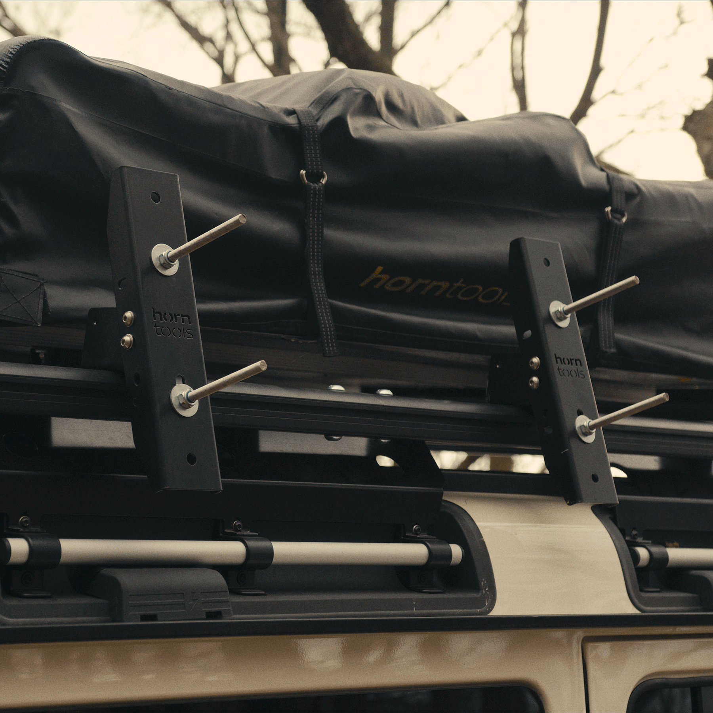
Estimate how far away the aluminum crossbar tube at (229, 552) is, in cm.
186.4
